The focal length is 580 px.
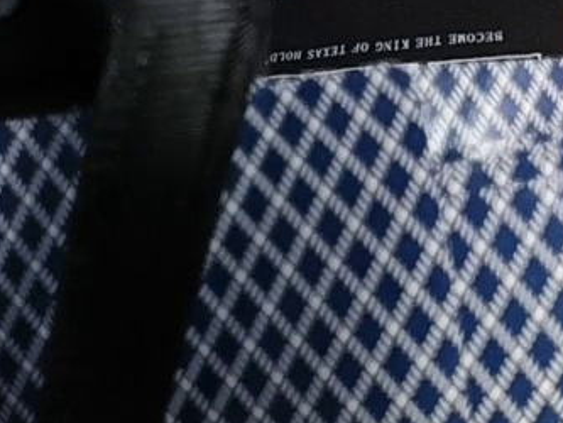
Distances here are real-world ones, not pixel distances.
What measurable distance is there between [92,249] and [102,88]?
0.035ft

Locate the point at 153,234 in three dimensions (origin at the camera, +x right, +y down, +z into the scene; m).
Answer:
(-0.009, 0.002, 0.038)

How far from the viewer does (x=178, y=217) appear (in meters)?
0.04

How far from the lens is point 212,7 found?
3.6 cm

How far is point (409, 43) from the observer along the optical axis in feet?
1.15

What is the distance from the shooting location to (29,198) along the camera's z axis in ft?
0.15

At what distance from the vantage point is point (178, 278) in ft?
0.13

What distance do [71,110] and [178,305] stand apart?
2.1 centimetres

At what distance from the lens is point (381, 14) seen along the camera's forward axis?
1.215 feet

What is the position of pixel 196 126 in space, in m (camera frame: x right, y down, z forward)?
(-0.006, -0.006, 0.037)

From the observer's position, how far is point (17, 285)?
0.04 meters

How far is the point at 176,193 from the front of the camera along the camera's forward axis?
0.04 metres

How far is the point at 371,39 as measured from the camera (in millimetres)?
365

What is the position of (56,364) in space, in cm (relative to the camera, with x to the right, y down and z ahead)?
(-1.6, 1.1, 3.8)
